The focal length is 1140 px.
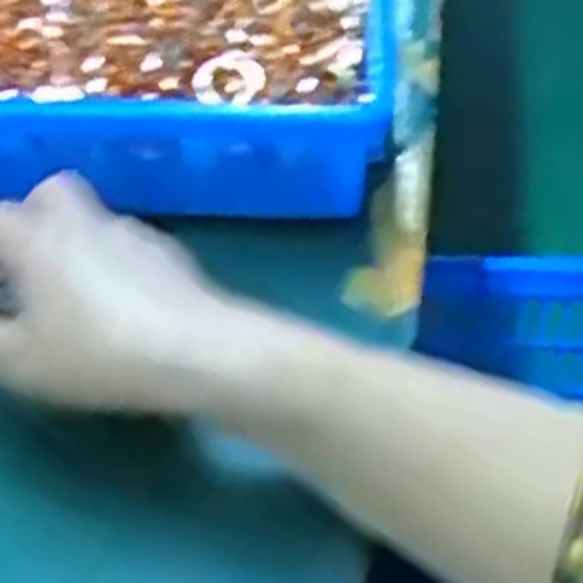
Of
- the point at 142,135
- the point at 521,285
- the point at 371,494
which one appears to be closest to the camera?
the point at 371,494

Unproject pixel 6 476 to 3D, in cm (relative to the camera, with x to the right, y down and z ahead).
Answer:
(-10.7, 6.9, 41.6)

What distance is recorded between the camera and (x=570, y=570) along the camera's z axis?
1.141 ft

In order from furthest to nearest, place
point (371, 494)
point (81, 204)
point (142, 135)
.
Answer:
point (142, 135)
point (81, 204)
point (371, 494)

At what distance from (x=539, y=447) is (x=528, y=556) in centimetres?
3.5

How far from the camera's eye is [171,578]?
0.390 meters

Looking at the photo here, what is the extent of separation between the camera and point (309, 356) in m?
0.351

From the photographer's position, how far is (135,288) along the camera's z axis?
0.385m

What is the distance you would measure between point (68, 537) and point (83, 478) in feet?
0.073

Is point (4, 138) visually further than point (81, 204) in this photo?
Yes

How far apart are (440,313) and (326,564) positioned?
2.433 feet

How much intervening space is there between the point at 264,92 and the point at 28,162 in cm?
11.3

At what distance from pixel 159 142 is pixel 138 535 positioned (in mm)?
183

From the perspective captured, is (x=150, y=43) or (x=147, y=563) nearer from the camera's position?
(x=147, y=563)

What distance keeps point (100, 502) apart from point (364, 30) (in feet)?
0.872

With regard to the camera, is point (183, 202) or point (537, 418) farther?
point (183, 202)

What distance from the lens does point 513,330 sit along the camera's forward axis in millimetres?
1094

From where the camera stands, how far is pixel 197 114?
0.489m

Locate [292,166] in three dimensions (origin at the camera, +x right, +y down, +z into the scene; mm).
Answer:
(0, -54, 502)

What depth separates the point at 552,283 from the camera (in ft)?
3.498

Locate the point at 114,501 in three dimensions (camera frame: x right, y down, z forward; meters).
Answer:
(-0.064, 0.076, 0.407)

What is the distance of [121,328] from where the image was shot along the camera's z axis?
374 millimetres

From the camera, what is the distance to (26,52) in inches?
21.14
